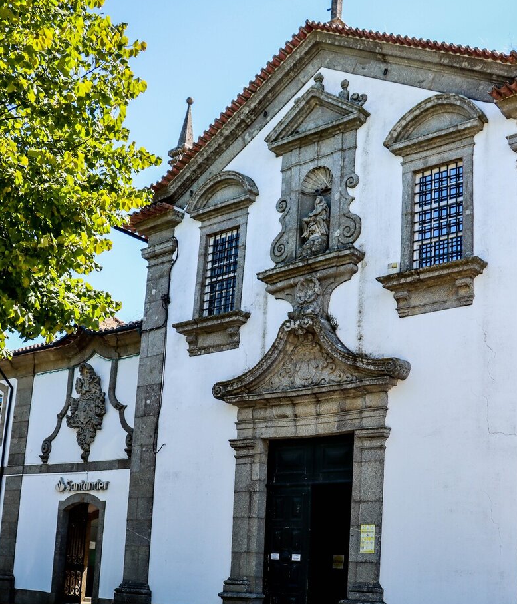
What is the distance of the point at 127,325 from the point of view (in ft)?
58.6

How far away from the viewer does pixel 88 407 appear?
18158 mm

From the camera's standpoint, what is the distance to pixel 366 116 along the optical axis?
14.1 meters

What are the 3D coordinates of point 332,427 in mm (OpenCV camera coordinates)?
(1045, 1779, 13156)

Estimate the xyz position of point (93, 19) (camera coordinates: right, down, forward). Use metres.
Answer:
(-2.03, -3.47, 11.63)

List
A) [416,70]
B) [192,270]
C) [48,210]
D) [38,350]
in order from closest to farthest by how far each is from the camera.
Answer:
[48,210] → [416,70] → [192,270] → [38,350]

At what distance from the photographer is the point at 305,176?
14.8 meters

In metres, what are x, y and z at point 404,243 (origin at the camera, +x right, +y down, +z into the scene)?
(2.05, -0.82, 13.04)

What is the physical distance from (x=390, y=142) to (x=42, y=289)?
217 inches

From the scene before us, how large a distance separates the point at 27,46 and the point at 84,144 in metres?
1.41

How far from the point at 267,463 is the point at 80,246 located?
196 inches

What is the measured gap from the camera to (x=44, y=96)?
1101 cm

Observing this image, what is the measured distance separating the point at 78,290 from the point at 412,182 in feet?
16.2

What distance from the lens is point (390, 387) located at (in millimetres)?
12588

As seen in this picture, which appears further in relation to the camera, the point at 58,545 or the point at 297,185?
the point at 58,545

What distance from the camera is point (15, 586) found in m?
18.8

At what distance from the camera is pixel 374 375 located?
1263cm

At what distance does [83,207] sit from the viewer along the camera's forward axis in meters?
10.8

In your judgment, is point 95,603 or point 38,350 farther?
point 38,350

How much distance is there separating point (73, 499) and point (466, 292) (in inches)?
370

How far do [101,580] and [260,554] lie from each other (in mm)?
4058

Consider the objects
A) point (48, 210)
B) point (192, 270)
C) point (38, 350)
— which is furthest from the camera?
point (38, 350)

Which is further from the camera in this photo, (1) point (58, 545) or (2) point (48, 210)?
(1) point (58, 545)
